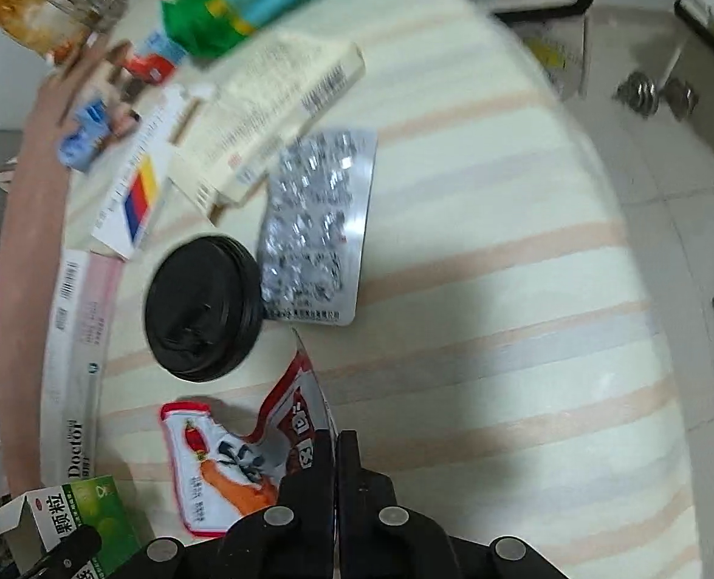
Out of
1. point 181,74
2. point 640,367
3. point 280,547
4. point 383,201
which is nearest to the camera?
point 280,547

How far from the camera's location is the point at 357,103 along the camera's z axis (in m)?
0.205

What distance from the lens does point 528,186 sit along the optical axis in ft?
0.540

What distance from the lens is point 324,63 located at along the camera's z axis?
0.211 m

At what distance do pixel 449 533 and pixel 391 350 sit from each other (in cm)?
8.9

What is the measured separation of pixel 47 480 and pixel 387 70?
1.444 ft

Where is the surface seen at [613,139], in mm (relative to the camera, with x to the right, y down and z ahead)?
(736, -460, 839)

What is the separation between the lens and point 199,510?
17.2 cm

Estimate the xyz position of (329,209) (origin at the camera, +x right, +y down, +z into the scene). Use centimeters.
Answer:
(-1.4, -4.2, 19.2)

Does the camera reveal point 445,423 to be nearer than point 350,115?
Yes

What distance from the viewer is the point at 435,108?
18.9 cm

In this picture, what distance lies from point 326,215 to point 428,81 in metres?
0.103

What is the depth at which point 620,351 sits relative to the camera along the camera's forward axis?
13.6 cm

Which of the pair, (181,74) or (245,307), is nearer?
(245,307)

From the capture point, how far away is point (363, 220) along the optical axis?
0.184 m

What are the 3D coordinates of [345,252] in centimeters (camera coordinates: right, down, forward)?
(-0.5, -1.8, 18.3)

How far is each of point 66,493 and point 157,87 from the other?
0.358 m

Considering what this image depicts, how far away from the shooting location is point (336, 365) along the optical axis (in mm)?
174

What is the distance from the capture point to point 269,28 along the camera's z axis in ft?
0.835

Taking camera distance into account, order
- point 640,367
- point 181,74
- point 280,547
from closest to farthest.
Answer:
point 280,547 → point 640,367 → point 181,74

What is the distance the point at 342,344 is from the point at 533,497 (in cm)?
11.4

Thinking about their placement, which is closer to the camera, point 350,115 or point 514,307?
point 514,307
